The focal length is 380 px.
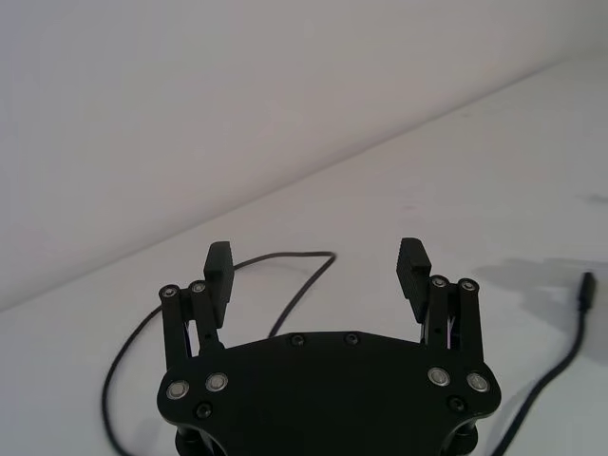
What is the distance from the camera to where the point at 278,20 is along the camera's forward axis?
0.462 m

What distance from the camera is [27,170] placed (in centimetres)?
39.0

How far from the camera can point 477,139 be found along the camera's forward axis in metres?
0.557

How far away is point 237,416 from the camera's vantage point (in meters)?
0.099

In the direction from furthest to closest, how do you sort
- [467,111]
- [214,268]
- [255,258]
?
[467,111] > [255,258] > [214,268]

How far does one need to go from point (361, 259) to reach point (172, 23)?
33.3 cm

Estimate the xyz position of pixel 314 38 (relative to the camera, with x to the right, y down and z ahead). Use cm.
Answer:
(1.6, -25.5, 49.6)

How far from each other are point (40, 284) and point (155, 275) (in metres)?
0.134

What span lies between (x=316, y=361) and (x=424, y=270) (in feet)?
0.237

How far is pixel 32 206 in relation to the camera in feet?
1.321

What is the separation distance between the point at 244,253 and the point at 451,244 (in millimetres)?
238

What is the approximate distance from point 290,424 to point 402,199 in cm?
41.3

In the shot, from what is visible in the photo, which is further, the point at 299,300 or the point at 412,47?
the point at 412,47

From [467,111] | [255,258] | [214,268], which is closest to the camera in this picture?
[214,268]

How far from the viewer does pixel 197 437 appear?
0.106m

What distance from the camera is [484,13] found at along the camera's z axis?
0.599m

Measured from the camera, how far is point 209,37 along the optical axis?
0.433 m

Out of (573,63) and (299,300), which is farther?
(573,63)

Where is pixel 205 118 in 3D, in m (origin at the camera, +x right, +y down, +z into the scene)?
(-0.121, -0.138, 0.463)

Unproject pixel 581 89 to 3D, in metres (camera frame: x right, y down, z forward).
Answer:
(0.447, -0.224, 0.593)

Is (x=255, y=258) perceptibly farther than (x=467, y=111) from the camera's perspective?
No

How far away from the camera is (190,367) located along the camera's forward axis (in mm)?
112

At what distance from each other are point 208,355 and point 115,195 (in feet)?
1.269
